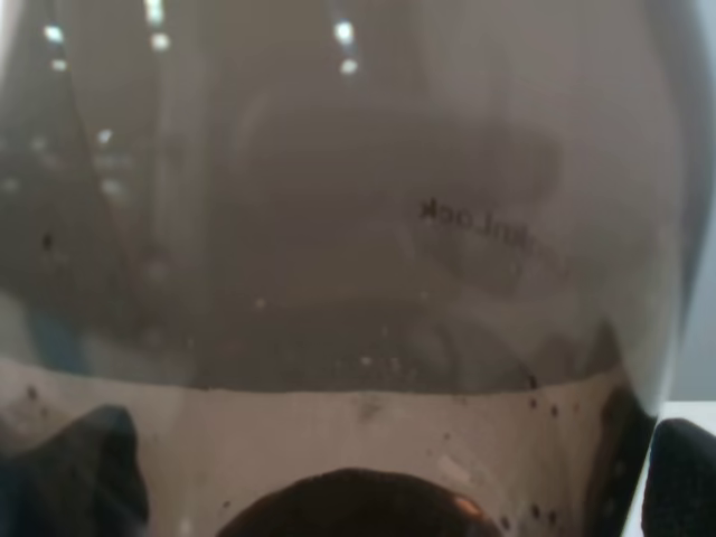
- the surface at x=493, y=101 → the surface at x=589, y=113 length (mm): 49
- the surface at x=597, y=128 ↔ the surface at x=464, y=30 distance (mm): 76
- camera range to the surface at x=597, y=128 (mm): 314
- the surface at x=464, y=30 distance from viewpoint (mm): 300
